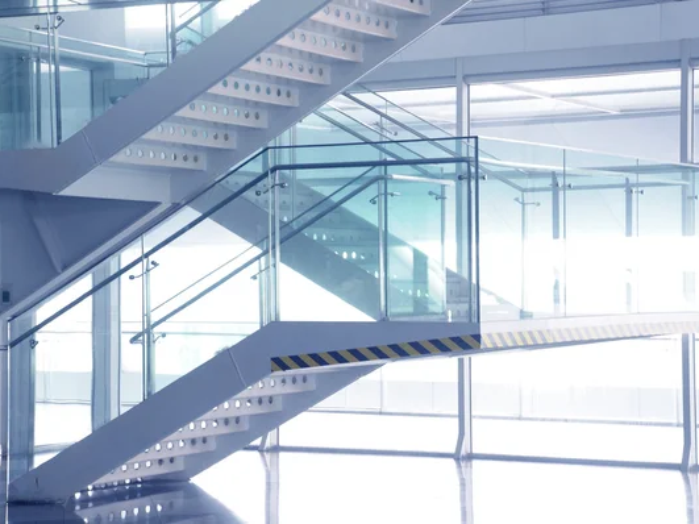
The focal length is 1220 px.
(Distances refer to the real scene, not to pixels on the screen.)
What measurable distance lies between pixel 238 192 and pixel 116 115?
923 mm

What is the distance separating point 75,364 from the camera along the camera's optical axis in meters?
8.93

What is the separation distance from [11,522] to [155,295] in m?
1.83

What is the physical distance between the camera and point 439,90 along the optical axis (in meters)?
12.3

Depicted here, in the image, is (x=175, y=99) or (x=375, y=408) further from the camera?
(x=375, y=408)

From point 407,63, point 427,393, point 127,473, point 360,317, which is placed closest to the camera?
point 360,317

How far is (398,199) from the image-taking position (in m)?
7.56

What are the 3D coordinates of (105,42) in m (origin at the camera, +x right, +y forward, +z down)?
(-1.65, 8.30, -1.48)

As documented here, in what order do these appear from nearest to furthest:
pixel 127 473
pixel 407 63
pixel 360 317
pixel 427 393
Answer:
pixel 360 317 < pixel 127 473 < pixel 407 63 < pixel 427 393

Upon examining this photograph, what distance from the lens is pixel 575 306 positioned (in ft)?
27.9

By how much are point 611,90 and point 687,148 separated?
1.12m

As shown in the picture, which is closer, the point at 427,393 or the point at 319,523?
the point at 319,523

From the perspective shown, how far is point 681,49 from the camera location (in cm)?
1100

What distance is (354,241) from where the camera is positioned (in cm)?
754

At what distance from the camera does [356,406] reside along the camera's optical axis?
14.0 m

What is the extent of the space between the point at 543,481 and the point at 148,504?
3.30 metres

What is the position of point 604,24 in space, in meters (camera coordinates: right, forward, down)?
(2.39, 11.46, -2.23)

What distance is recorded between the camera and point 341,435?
41.1 feet

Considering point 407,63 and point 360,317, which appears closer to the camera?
point 360,317

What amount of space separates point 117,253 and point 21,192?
4.34ft

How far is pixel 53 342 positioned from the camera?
355 inches

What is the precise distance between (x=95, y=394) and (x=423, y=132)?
13.5 ft

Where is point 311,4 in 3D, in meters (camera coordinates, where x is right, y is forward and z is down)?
(-0.23, 7.30, -1.53)
